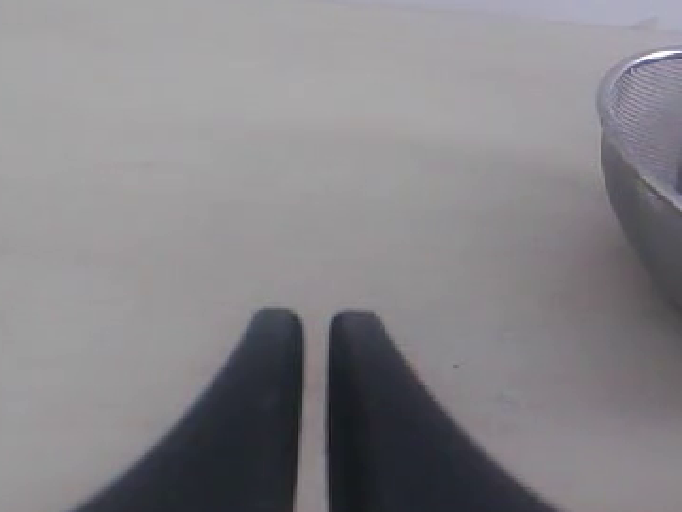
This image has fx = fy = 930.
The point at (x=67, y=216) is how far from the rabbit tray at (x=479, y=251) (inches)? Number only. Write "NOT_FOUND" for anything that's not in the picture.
NOT_FOUND

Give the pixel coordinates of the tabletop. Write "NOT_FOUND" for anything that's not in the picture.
(x=70, y=165)

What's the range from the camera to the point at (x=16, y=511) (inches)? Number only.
11.8

